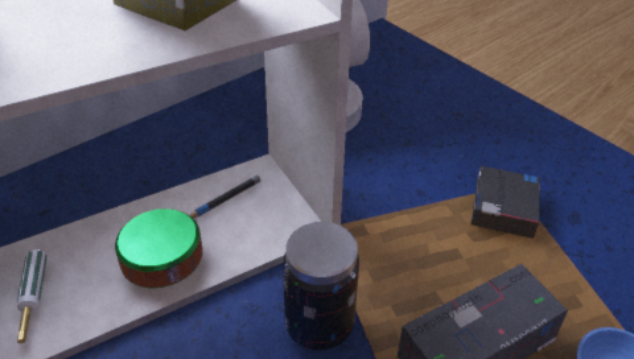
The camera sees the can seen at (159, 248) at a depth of 64.7 centimetres.
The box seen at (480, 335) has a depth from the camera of 56.6 centimetres.
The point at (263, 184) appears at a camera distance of 76.7 centimetres.
